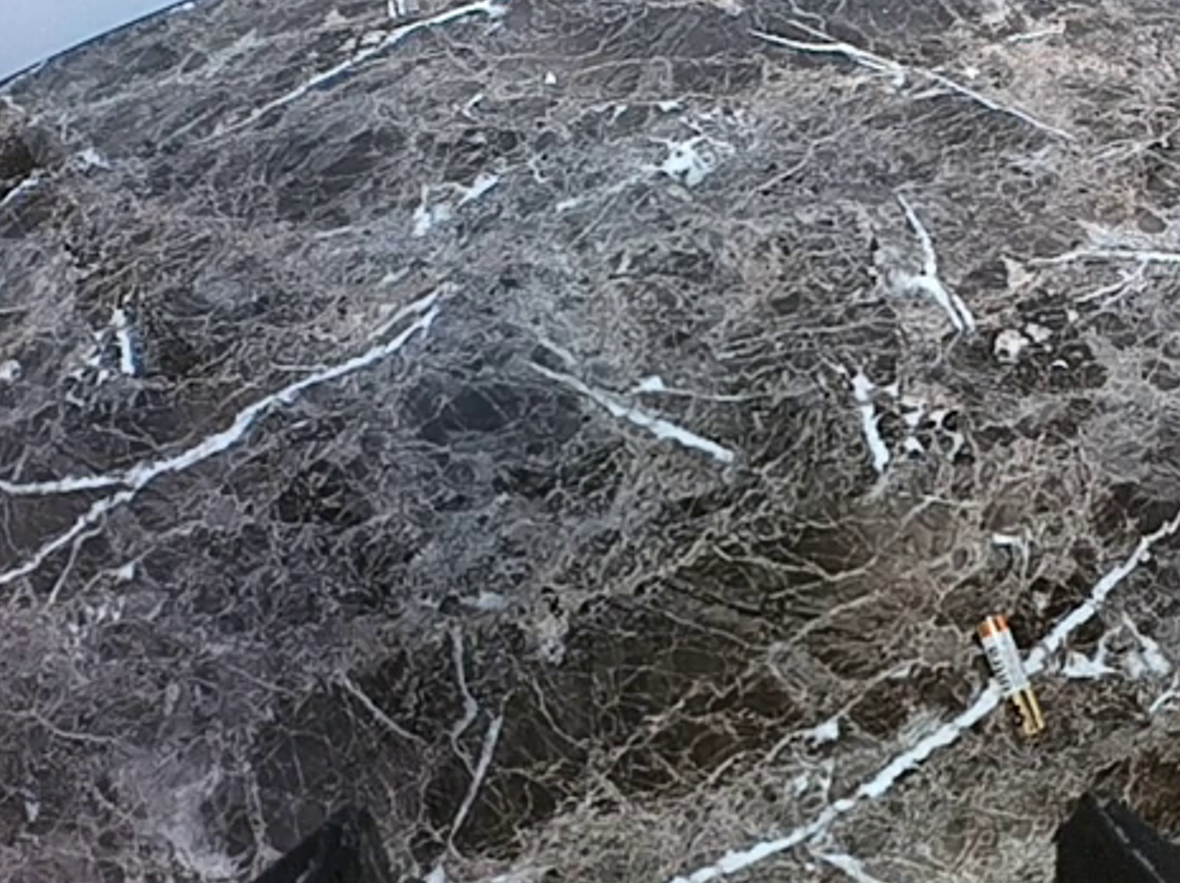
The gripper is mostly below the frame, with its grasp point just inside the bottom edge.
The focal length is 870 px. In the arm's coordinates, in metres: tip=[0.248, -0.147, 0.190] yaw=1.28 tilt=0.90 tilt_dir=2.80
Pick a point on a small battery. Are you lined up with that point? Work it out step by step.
Small battery: at (996, 635)
Spot straight below the gripper: (690, 832)
Offset right in the image ≈ 0.107 m
Offset up in the image ≈ 0.062 m
Image right, in the arm's axes = (cos(yaw), sin(yaw)) = (cos(1.28), sin(1.28)) = (0.287, 0.958)
Image up, in the arm's axes = (-sin(yaw), cos(yaw)) = (-0.958, 0.287)
Move = offset right · image right + offset up · image up = 0.107 · (0.287, 0.958) + 0.062 · (-0.958, 0.287) = (-0.029, 0.120) m
Target = tip + move = (0.248, -0.147) + (-0.029, 0.120) = (0.219, -0.027) m
Length of the move = √((-0.029)² + 0.120²) = 0.123 m
Lined up (within 0.02 m)? 0.123 ≥ 0.02, so no
